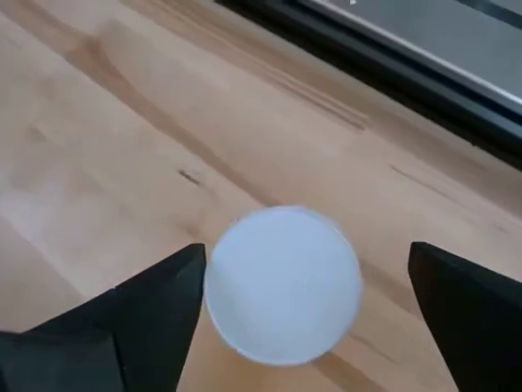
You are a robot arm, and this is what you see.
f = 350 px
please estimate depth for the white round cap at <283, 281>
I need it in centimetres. 10.1 centimetres from the camera.
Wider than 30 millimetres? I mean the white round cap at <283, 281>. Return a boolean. true
